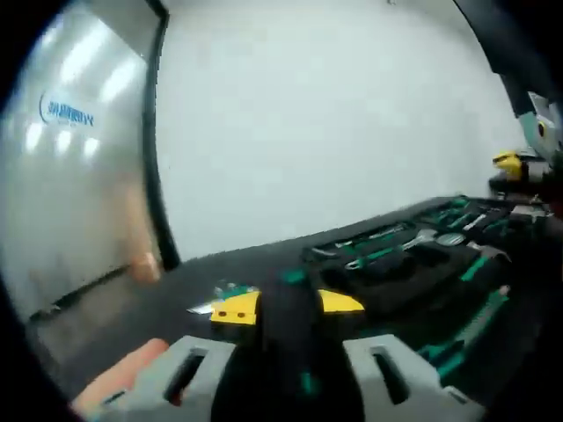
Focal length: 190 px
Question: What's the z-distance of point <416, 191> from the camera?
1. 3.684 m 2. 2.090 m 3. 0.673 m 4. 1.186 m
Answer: 3

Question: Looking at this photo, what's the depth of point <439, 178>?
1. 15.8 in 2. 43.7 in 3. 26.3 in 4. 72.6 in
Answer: 3

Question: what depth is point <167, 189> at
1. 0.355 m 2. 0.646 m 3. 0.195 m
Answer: 2

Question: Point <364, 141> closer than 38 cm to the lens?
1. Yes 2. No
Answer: 2

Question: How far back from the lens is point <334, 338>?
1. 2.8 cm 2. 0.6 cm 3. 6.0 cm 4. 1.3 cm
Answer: 3

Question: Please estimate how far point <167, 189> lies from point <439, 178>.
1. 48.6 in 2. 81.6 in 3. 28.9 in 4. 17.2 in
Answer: 1

